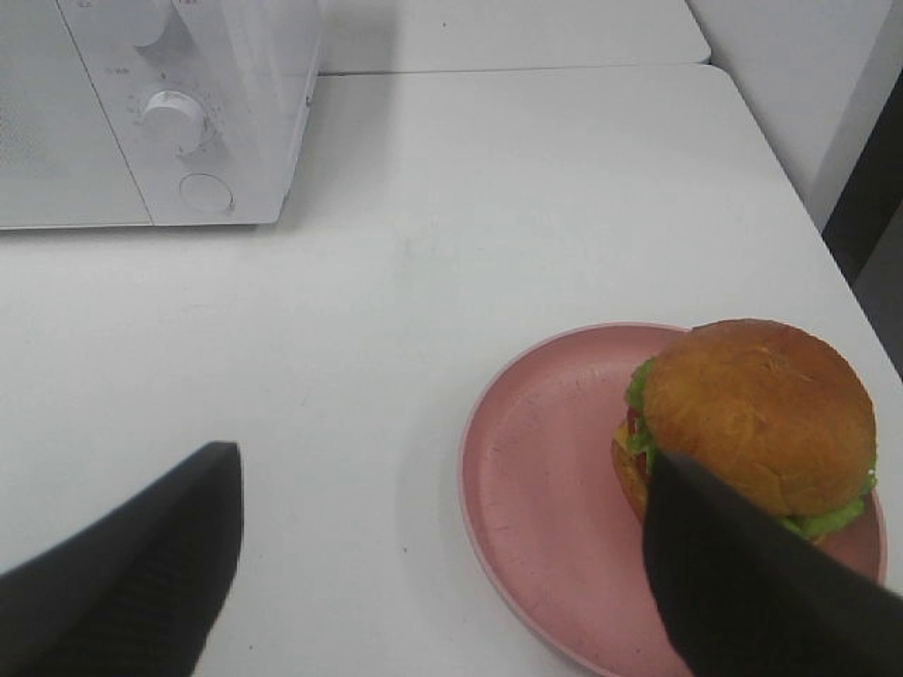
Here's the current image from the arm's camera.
Question: Give the straight-line distance between the round door button near (202, 191) and the tool tip. Report lengths in centimetres.
Answer: 43.7 centimeters.

Question: Should the end effector go left or right so it's aligned with the pink plate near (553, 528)?
Answer: Right.

Question: Am I, at my fingertips, closer than 48 centimeters to the burger? Reply YES or NO.
Answer: YES.

Question: how much further does the gripper need to advance to be level with the pink plate
Report lengths in centimetres.
Answer: 20.0 centimeters.

Question: Which vertical adjustment, up or down in the camera picture, aims the jaws straight at the pink plate?
Answer: Down.

